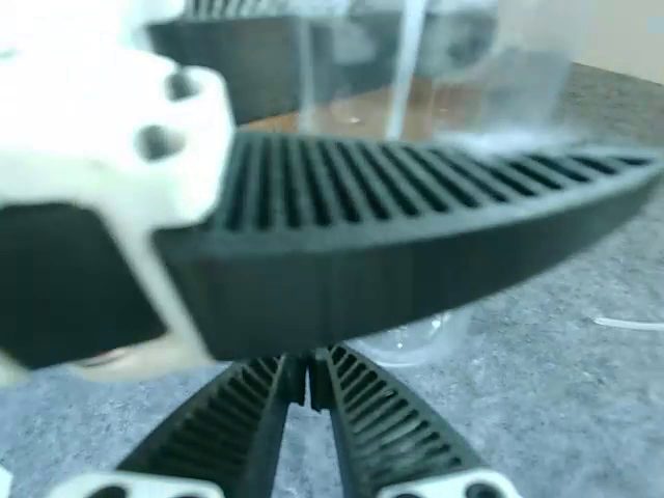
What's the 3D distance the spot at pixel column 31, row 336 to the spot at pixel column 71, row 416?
Roughly 0.189 meters
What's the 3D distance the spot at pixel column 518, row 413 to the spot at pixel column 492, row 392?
Roughly 0.013 meters
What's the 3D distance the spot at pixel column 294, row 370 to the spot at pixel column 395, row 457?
Roughly 0.041 meters
